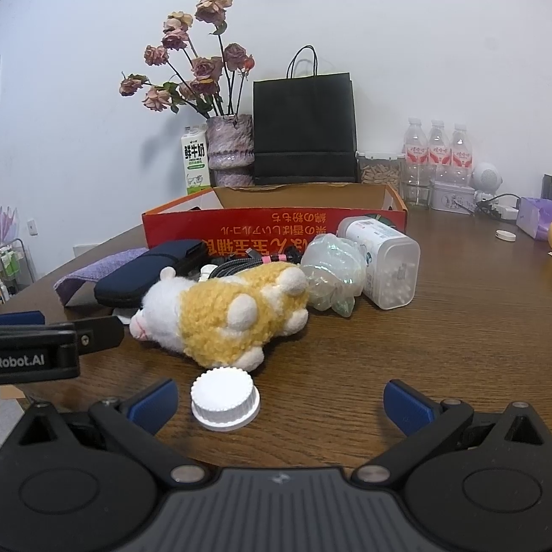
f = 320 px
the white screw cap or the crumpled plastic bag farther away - the crumpled plastic bag
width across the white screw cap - 1.5 in
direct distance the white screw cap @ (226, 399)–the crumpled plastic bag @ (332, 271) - 5.1 in
